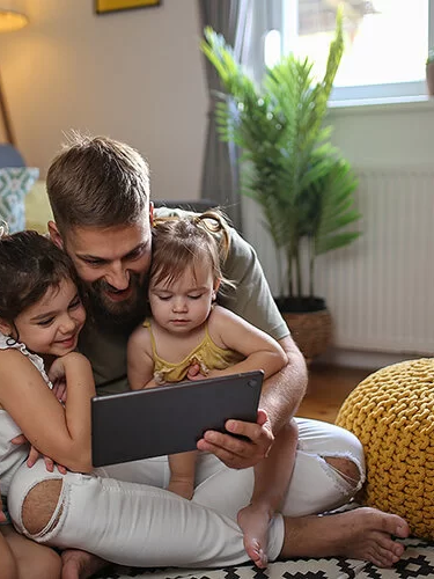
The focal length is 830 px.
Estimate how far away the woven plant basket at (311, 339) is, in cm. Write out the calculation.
Endpoints: (308, 312), (308, 363)
Real span ≈ 18.5 cm
Span in the image = 363 - 312 = 51 px
Distance from the camera = focal length · real span / span in the image = 830 · 18.5 / 51 = 301.1 cm
